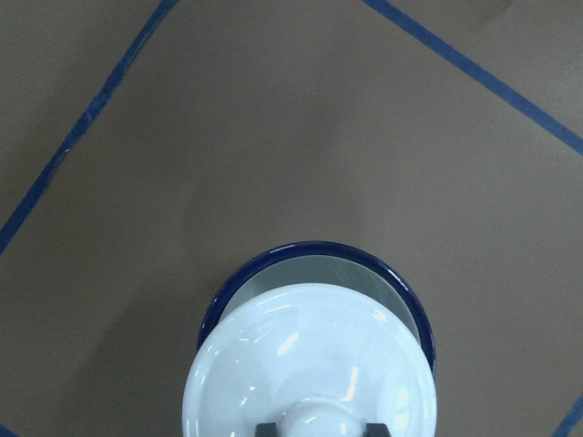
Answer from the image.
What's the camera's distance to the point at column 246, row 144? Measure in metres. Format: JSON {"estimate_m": 0.292}
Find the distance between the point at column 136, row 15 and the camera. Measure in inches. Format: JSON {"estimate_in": 11.4}
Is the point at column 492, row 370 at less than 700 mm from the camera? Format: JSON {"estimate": true}
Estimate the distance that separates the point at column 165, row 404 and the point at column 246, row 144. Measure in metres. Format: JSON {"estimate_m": 0.188}
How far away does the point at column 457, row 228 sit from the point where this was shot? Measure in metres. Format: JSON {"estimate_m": 0.293}
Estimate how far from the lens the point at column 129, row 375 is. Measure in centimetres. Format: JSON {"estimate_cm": 29.0}
